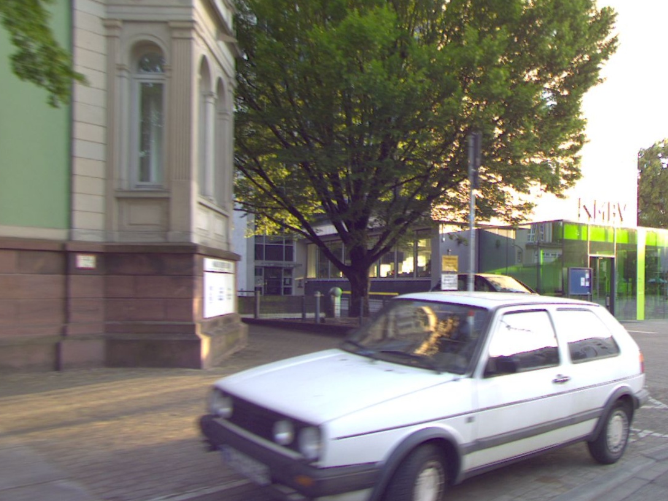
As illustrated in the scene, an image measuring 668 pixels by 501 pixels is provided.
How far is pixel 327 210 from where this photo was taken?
1670 centimetres

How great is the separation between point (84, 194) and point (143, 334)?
2.17m

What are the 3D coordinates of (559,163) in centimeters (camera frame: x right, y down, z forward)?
(606, -226, 1600)

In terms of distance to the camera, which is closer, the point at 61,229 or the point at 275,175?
the point at 61,229

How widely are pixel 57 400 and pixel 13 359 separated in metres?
2.10

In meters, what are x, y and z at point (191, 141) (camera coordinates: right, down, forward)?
(-2.12, -1.58, 9.62)

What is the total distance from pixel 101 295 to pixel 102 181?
1.67 m

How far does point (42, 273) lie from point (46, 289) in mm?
220

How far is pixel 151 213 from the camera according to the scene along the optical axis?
31.7 ft

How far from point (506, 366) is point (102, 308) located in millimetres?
6685

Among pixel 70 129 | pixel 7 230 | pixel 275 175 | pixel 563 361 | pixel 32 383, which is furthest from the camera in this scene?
pixel 275 175

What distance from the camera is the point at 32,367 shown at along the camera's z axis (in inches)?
343

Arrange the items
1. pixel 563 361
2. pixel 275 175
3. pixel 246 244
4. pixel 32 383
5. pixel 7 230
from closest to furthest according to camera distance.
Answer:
pixel 563 361 < pixel 32 383 < pixel 7 230 < pixel 275 175 < pixel 246 244

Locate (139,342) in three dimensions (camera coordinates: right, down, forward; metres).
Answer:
(-2.83, 1.32, 9.26)

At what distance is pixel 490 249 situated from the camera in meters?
26.9

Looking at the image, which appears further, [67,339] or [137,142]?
[137,142]

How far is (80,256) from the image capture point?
30.4ft

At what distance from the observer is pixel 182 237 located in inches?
375

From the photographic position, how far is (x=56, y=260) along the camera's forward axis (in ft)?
30.0

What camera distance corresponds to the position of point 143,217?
31.7 feet

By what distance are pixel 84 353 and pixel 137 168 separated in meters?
4.05

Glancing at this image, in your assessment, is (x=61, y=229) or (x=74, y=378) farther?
(x=61, y=229)

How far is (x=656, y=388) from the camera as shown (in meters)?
8.21
